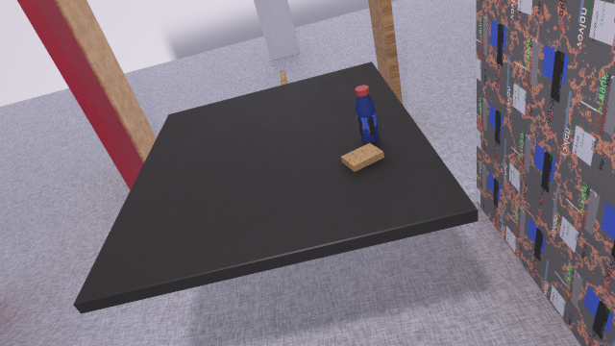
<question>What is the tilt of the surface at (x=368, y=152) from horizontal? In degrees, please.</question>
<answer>1</answer>
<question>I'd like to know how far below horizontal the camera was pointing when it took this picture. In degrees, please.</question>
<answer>33</answer>
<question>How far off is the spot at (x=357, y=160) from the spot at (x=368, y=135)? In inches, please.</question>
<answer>3.9</answer>
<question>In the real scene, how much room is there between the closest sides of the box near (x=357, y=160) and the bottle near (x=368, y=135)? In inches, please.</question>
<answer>1.1</answer>
